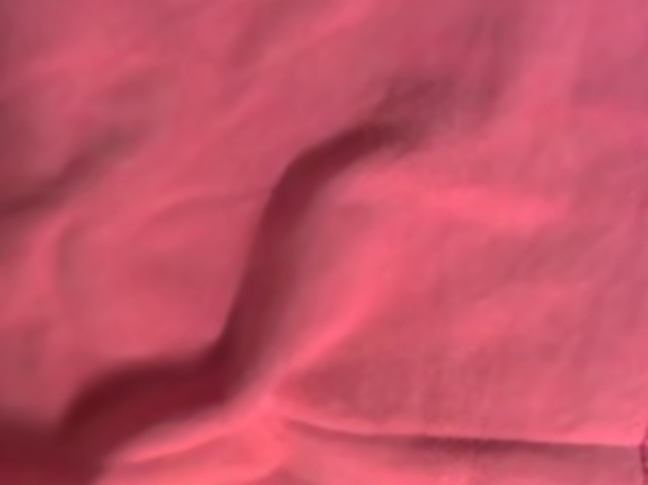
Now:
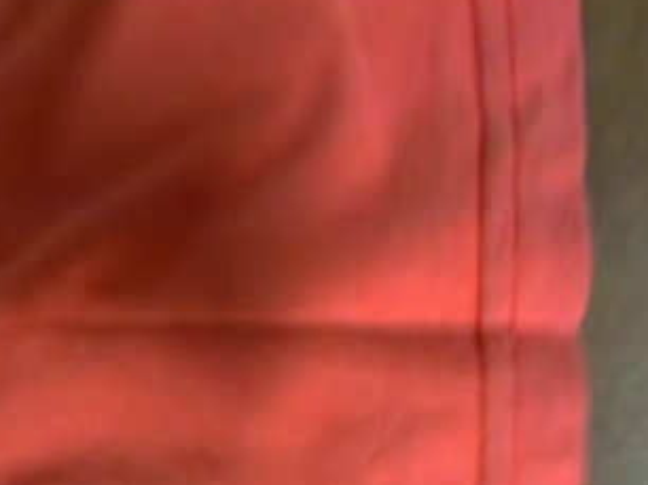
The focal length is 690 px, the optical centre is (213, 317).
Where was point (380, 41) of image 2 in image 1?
[62, 48]
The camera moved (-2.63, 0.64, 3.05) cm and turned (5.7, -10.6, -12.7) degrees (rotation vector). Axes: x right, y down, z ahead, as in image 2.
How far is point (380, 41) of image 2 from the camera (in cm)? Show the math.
In image 1: (62, 48)
Lens distortion: small
With the camera's turn undone = (62, 48) rotated by (-5.7, 10.6, 12.7) degrees = (246, 116)
Disparity in x = 246 - 380 = -134 px
Pixels from centre = 246 - 213 = 33 px
Depth = (focal length × move right - pixels from centre × move ahead) / disparity = (690 × (-2.63) - 33 × 3.05) / (-134) = (-1814.7 - 100.65) / (-134) = -1915.35 / (-134) = 14.3 cm
